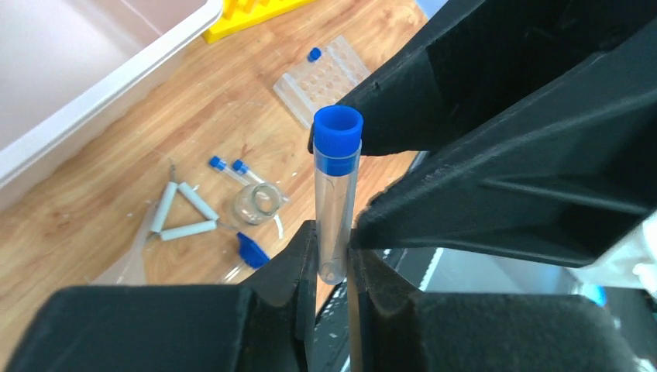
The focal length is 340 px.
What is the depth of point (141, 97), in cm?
33.8
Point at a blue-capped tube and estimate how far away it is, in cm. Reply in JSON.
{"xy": [338, 119], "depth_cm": 8.7}
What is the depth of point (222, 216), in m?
0.383
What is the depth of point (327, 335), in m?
0.421
